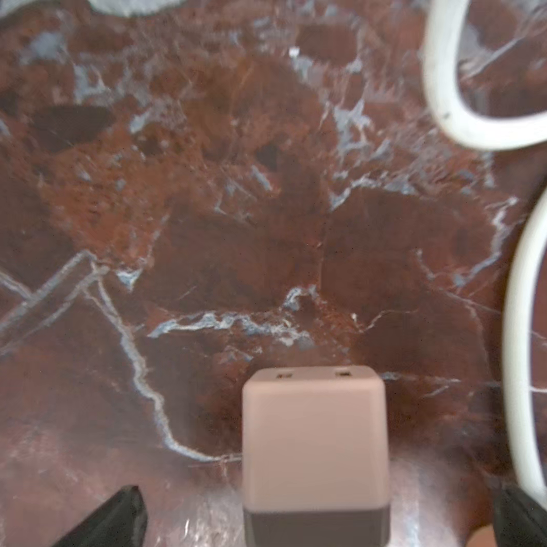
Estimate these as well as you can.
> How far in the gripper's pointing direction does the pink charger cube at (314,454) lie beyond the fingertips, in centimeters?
0.5 cm
